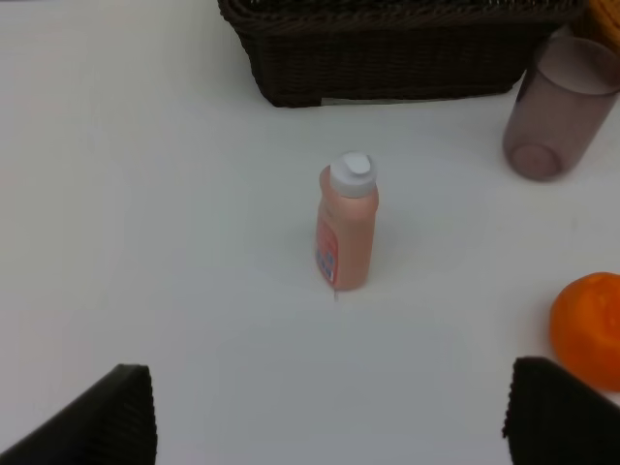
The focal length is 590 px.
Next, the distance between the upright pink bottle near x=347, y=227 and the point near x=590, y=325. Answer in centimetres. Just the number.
15.2
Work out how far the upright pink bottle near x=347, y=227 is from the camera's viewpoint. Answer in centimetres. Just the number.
36.0
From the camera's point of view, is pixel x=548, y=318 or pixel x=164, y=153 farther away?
pixel x=164, y=153
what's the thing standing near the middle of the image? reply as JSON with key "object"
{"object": "small pink bottle with a white cap"}
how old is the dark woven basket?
Can't tell its age from a photo.
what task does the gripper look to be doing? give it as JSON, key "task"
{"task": "probably moving in to pick up an item from the white surface"}
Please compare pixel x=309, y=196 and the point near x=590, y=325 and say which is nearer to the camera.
point near x=590, y=325
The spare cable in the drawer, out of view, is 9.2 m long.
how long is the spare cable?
9.2 m
